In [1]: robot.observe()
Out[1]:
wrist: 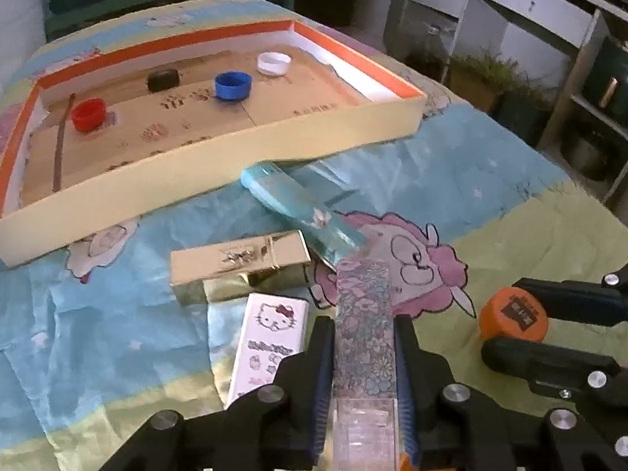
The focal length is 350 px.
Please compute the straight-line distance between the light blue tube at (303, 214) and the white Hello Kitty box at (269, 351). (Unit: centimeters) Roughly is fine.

7 cm

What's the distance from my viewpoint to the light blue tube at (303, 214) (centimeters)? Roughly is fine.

17 cm

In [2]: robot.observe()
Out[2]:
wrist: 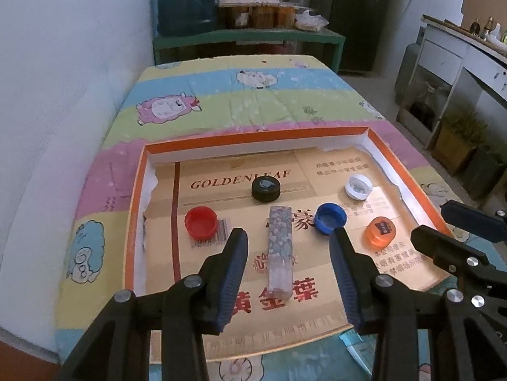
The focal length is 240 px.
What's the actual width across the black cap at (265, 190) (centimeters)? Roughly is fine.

3 cm

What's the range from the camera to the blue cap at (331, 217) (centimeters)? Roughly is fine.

23 cm

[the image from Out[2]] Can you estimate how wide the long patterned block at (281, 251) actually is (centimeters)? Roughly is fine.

2 cm

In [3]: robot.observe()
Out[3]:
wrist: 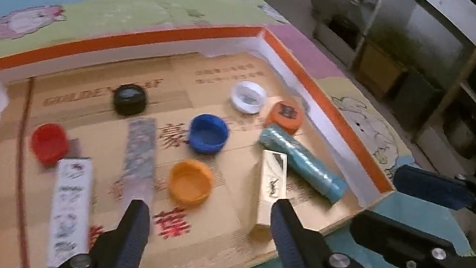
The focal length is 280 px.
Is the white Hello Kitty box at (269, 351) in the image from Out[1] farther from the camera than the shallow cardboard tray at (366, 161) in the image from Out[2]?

no

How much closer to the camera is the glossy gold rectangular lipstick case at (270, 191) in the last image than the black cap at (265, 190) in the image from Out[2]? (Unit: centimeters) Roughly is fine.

6 cm

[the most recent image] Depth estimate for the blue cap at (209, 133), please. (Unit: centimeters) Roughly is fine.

22 cm

